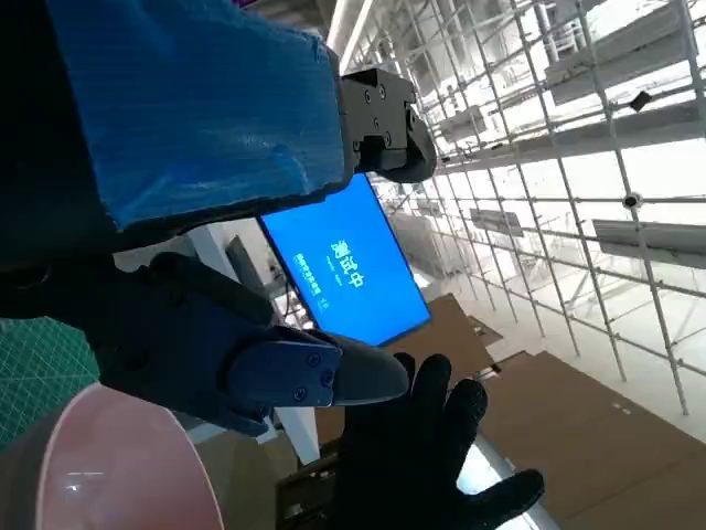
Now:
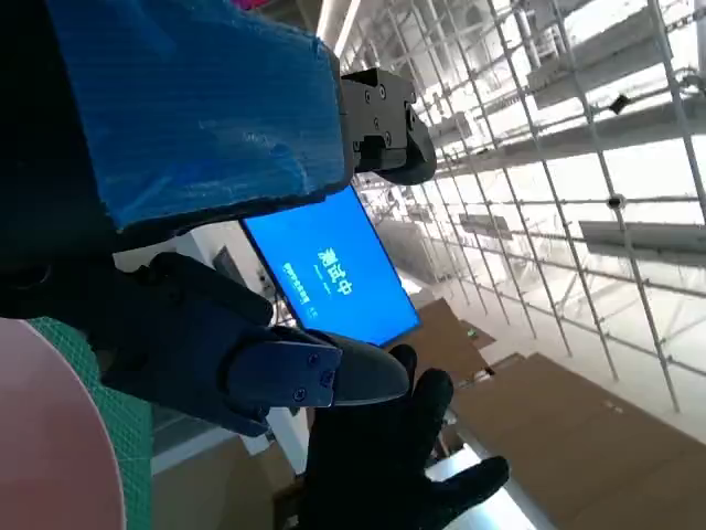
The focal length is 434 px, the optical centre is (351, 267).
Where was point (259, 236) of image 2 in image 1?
[272, 227]
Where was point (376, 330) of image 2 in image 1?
[387, 325]
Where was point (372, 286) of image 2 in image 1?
[383, 279]
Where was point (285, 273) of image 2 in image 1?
[296, 263]
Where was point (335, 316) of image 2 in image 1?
[346, 308]
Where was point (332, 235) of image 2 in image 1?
[345, 228]
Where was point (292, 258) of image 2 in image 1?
[305, 250]
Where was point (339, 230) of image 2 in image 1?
[352, 221]
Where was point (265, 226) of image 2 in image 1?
[278, 218]
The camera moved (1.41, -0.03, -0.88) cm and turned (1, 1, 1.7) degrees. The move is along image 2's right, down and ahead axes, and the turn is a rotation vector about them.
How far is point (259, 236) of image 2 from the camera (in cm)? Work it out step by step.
Match in image 1: (272, 227)
Lens distortion: small
Corrected for the turn = (272, 227) rotated by (-1, -1, -1.7) degrees = (263, 237)
Disparity in x = 263 - 259 = 4 px, too small to triangulate
Estimated depth ~ 129.8 cm
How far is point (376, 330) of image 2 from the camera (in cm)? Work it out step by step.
Match in image 1: (387, 325)
Lens distortion: small
Corrected for the turn = (387, 325) rotated by (-1, -1, -1.7) degrees = (381, 332)
Disparity in x = 381 - 376 = 5 px, too small to triangulate
Estimated depth ~ 140.6 cm
